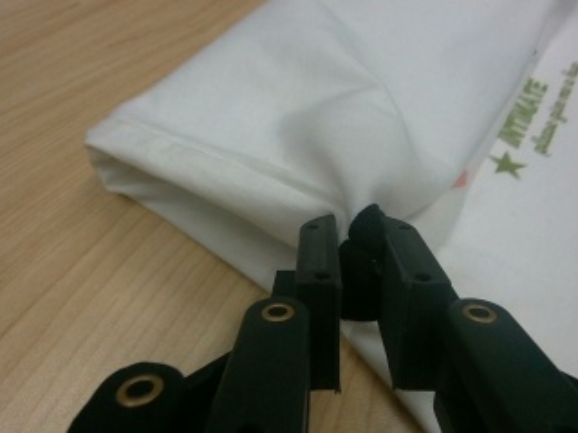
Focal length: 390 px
The depth of the lettering near (522,116) is 19.5cm.
The cloth near (313,100) and the lettering near (522,116) sit about 12.6cm from each other.
Given the surface at (571,166) and the cloth near (313,100), the farther one from the lens is the surface at (571,166).
The camera depth at the surface at (383,228) is 9.3cm.
